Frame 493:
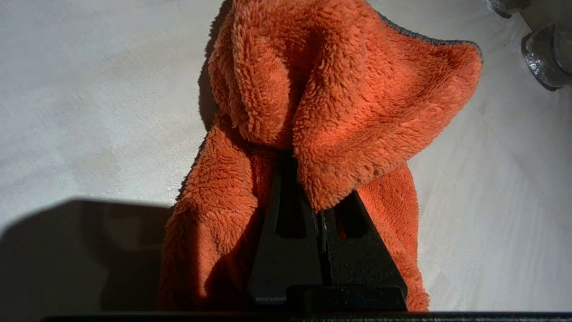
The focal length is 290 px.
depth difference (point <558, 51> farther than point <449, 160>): 7.6 cm
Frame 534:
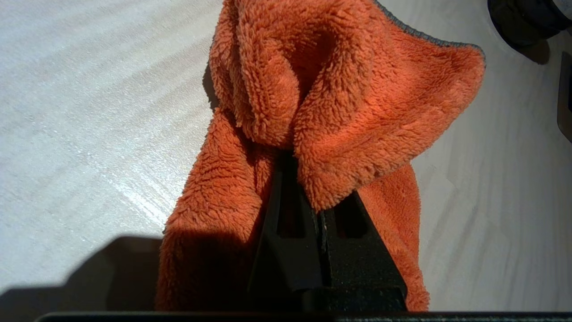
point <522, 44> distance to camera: 25.7 cm
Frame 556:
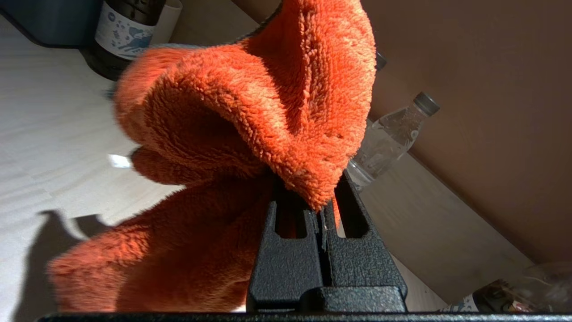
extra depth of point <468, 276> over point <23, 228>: 20.1 cm
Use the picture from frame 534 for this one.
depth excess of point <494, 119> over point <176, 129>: 9.6 cm
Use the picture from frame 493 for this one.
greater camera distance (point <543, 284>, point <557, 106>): Point <557, 106>
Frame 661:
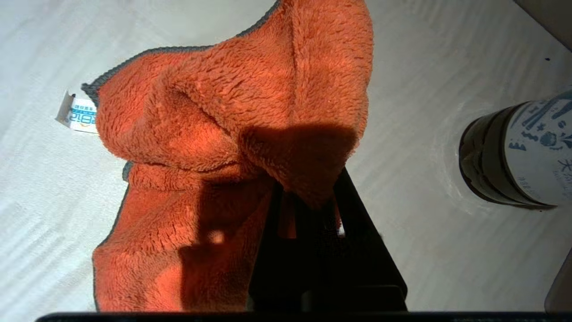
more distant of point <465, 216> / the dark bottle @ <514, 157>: Point <465, 216>
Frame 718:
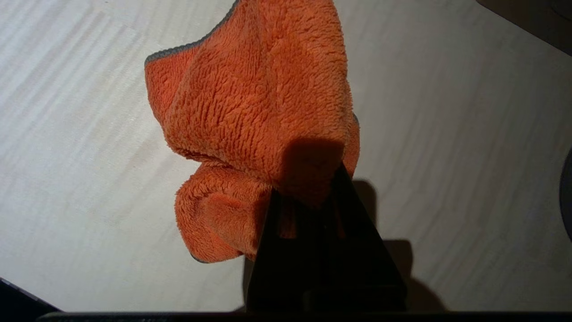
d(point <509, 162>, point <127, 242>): 29.9 cm
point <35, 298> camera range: 21.5 cm
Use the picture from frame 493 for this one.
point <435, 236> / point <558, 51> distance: 24.4 cm
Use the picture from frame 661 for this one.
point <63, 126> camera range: 18.2 cm
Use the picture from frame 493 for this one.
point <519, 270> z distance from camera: 18.6 cm
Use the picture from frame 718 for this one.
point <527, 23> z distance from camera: 22.5 cm
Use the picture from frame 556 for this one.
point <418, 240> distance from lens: 40.6 cm
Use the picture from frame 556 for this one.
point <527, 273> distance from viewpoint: 35.2 cm
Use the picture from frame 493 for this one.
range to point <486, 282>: 17.1 cm
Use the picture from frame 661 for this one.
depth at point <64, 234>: 17.5 cm
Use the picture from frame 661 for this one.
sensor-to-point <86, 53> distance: 18.8 cm
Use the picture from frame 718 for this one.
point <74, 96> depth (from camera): 21.8 cm
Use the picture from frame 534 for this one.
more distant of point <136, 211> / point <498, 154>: Point <498, 154>
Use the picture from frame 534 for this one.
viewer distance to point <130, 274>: 9.7 cm
